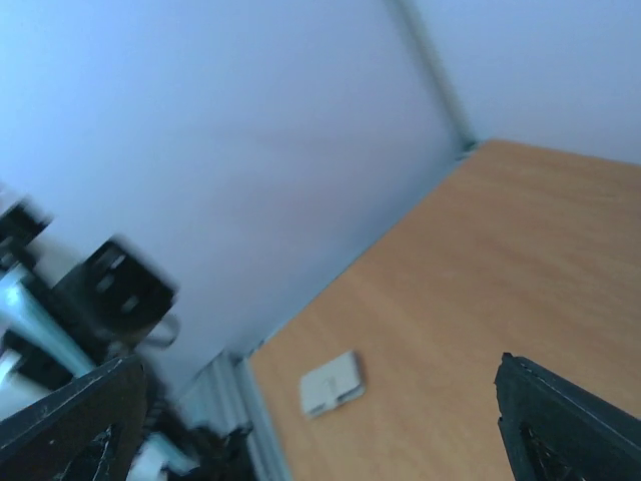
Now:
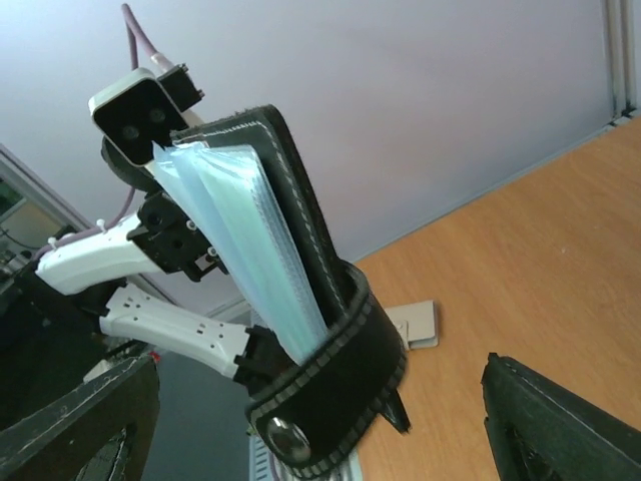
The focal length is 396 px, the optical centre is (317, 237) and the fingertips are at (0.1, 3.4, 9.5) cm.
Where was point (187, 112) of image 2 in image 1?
[32, 243]
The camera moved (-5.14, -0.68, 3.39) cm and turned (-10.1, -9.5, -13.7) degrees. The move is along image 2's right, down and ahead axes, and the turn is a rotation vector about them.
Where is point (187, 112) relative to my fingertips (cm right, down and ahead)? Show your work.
Same point in image 1: (32, 243)
Lens distortion: small
Corrected for the turn = (32, 243) rotated by (10.1, 9.5, 13.7) degrees = (130, 120)
Parallax in x = 130 - 187 = -57 px
Pixels from centre = 130 - 317 = -187 px
Depth = (focal length * move right - pixels from centre * move ahead) / parallax = (396 * (-5.14) - (-187) * 3.39) / (-57) = (-2035.44 - (-633.93)) / (-57) = -1401.51 / (-57) = 24.6 cm
Right of the camera = (x - centre x) * depth / focal length = (187 - 317) * 24.6 / 396 = -8.1 cm
Down from the camera = (y - centre y) * depth / focal length = (112 - 237) * 24.6 / 396 = -7.8 cm
From the fingertips = (right, down, depth) - fingertips = (-8.1, -7.8, 24.6) - (0.1, 3.4, 9.5) = (-8.2, -11.2, 15.1) cm
Between the fingers? no
